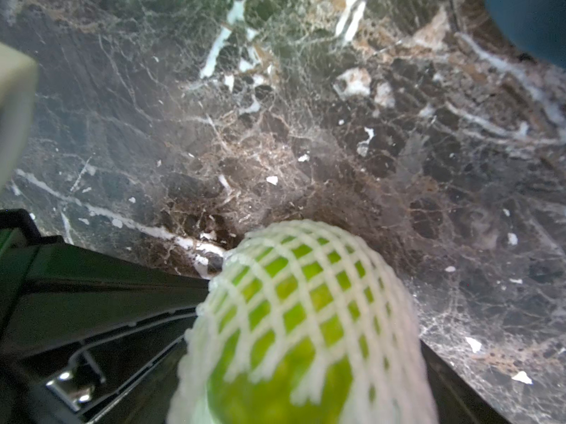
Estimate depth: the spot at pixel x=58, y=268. 9.6 cm.
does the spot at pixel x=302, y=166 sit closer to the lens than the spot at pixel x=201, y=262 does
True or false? True.
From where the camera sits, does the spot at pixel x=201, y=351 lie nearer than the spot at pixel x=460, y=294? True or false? True.
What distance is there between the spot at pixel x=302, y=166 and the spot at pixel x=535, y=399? 16.5 cm.
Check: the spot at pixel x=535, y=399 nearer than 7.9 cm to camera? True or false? False.
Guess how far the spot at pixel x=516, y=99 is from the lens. 9.6 cm.
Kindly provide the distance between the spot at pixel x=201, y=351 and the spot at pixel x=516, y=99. 15.3 cm.
